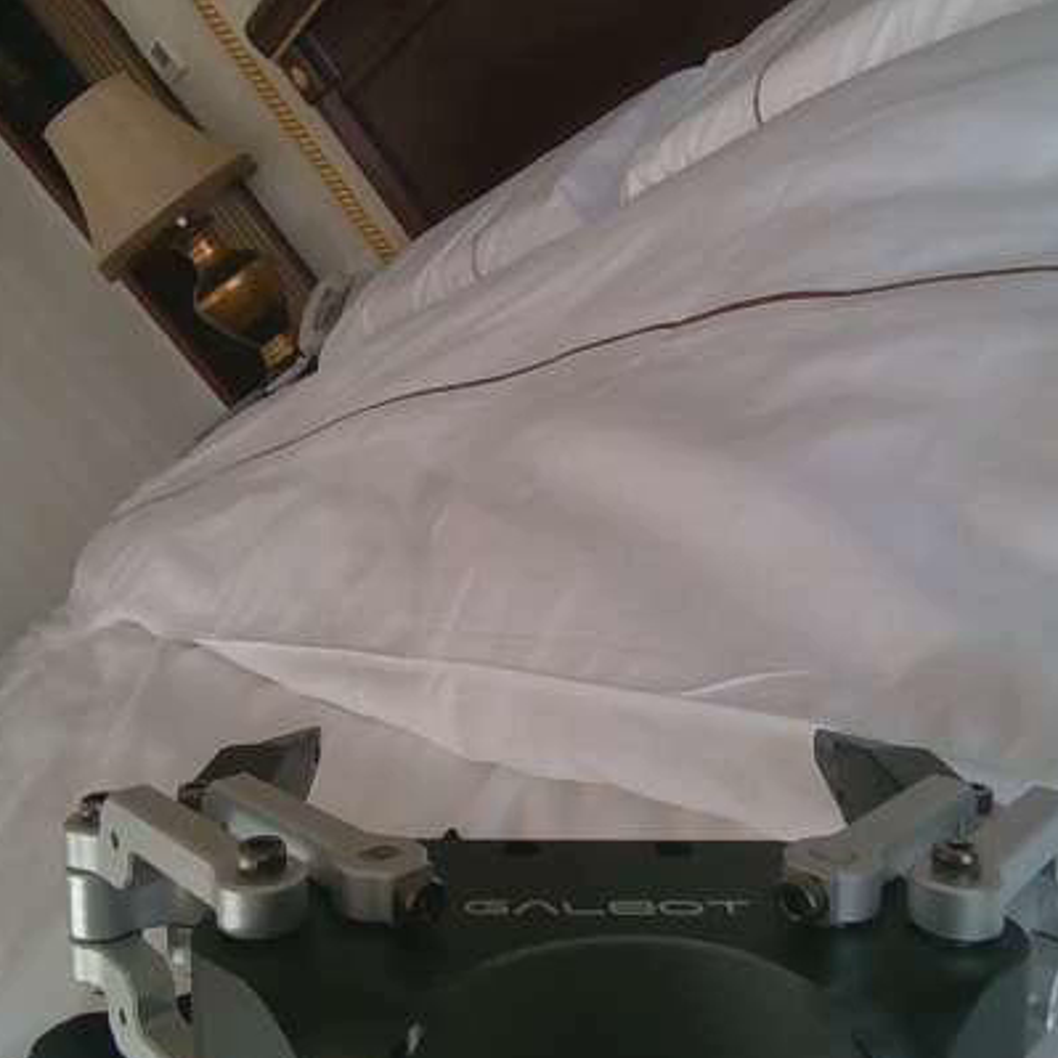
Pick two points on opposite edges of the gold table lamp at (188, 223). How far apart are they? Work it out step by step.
Real size ≈ 59.2 cm
Edges: (47, 127), (279, 285)
Apparent size = √((279 − 47)² + (285 − 127)²) = 281 px
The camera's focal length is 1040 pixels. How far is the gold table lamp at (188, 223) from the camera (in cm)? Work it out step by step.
Depth = focal length × real size / apparent size = 1040 × 59.2 / 281 = 219.1 cm
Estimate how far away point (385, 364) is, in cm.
78.5
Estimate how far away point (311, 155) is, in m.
2.230
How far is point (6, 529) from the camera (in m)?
3.272
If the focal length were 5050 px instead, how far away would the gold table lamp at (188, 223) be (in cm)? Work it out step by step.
Depth = focal length × real size / apparent size = 5050 × 59.2 / 281 = 1063.9 cm
